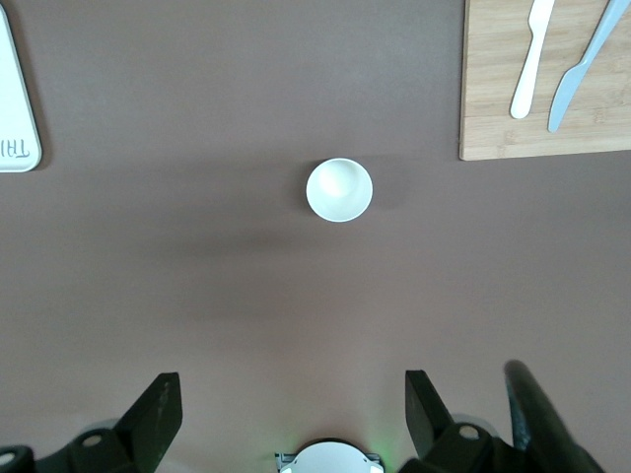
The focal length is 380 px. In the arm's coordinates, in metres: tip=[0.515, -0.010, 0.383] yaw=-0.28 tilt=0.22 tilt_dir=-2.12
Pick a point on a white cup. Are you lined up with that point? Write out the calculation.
White cup: pixel (338, 184)
Spot straight below the gripper: (321, 200)
Gap right in the image ≈ 0.022 m
Gap up in the image ≈ 0.014 m
Image right, in the arm's axes = (cos(yaw), sin(yaw)) = (cos(-0.28), sin(-0.28)) = (0.961, -0.276)
Image up, in the arm's axes = (-sin(yaw), cos(yaw)) = (0.276, 0.961)
Move = gap right * image right + gap up * image up = 0.022 * (0.961, -0.276) + 0.014 * (0.276, 0.961) = (0.025, 0.007) m
New position = tip + move = (0.515, -0.010) + (0.025, 0.007) = (0.540, -0.003) m
Distance to move = sqrt(0.025^2 + 0.007^2) = 0.026 m
Lined up (within 0.02 m)? 0.026 >= 0.02, so no
